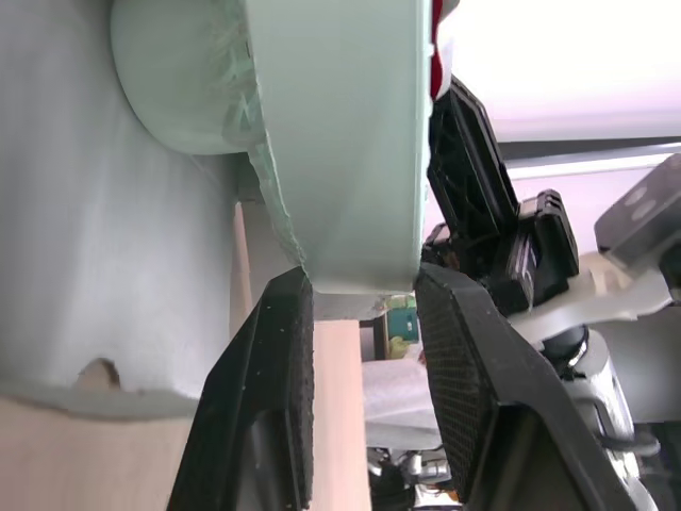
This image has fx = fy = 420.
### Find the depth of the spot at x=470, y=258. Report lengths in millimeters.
172 mm

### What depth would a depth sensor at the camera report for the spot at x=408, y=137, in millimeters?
66 mm

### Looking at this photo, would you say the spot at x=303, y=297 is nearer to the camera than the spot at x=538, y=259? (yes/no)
yes

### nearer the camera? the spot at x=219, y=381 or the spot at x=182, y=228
the spot at x=219, y=381

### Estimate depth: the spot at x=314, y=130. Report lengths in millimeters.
66 mm

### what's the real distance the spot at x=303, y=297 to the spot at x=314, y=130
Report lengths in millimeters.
31 mm

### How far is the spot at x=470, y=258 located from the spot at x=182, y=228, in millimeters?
112 mm

